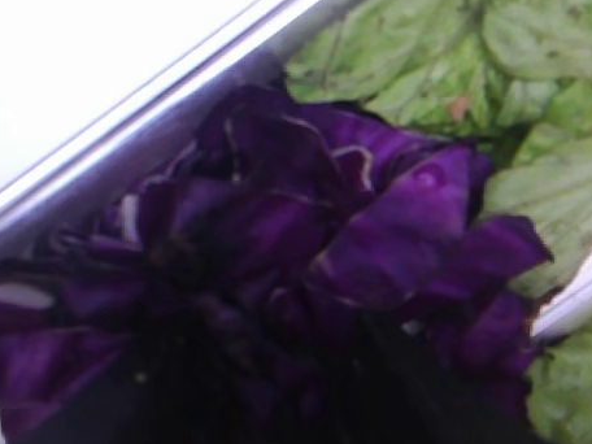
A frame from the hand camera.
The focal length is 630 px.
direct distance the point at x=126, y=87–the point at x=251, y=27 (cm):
4
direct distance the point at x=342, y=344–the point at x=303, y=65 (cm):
5
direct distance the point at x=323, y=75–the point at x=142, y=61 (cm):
4
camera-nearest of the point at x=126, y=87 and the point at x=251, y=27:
point at x=251, y=27
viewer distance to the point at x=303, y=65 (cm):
12
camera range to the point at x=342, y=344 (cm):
12
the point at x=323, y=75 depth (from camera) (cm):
12
